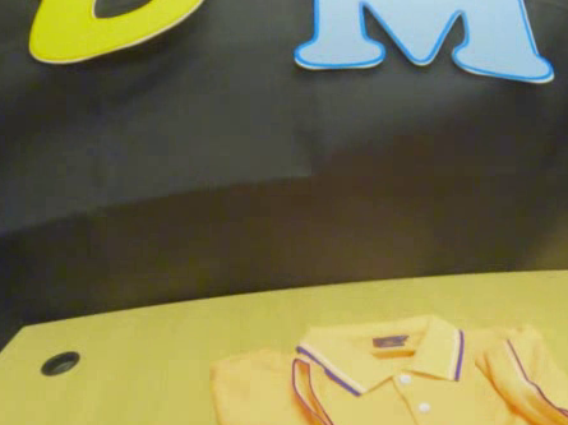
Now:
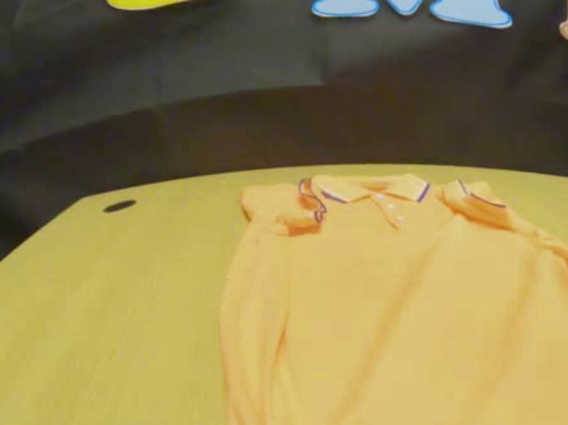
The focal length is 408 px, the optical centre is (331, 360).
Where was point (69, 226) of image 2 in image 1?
[2, 393]
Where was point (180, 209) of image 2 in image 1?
[133, 389]
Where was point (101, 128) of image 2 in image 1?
[32, 235]
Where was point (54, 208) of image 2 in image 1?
out of view
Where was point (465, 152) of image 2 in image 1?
[488, 254]
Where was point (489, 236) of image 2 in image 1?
out of view
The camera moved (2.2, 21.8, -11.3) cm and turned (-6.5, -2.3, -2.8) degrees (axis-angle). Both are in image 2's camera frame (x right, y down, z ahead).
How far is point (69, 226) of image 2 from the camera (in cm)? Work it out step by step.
In image 1: (2, 393)
Lens distortion: too large to triangulate
Estimated depth: about 50.7 cm
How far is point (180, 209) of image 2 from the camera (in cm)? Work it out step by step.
In image 1: (133, 389)
Lens distortion: too large to triangulate
Estimated depth: about 50.6 cm
